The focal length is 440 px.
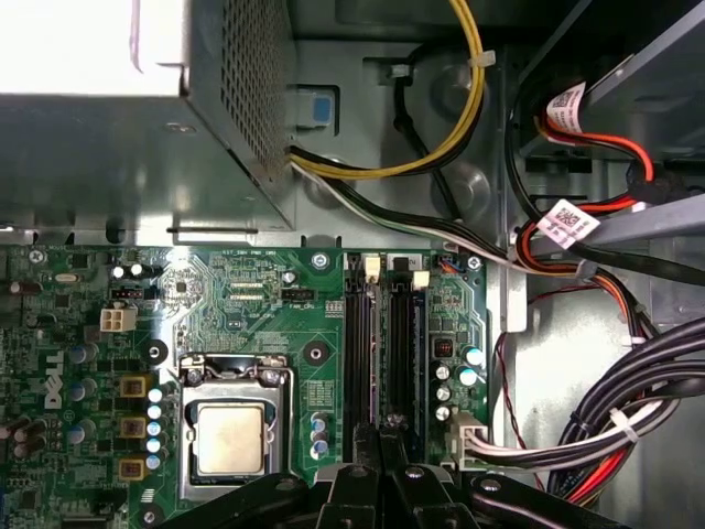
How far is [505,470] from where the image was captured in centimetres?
17.3

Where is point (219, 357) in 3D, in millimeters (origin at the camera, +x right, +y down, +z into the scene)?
(-61, 40, 202)

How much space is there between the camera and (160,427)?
7.68 inches

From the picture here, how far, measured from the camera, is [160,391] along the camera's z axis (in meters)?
0.196

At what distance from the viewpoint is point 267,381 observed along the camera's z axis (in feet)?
0.658

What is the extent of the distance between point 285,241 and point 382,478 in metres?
0.131

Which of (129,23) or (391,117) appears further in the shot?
(391,117)

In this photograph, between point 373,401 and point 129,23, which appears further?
point 373,401

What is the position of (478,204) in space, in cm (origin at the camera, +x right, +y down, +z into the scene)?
(6.4, -3.3, 21.9)

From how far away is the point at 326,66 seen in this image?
0.223 metres

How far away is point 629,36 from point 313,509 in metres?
0.161

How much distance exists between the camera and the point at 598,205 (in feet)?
0.514

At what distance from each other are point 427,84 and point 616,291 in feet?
0.437

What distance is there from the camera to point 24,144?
0.089 metres

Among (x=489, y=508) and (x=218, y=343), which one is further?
(x=218, y=343)

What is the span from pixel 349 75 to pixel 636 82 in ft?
0.433

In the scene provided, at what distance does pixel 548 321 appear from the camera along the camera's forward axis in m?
0.222

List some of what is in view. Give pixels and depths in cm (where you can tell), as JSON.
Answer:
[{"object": "power cables", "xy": [616, 431]}, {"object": "CPU", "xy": [230, 438], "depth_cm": 19.6}]
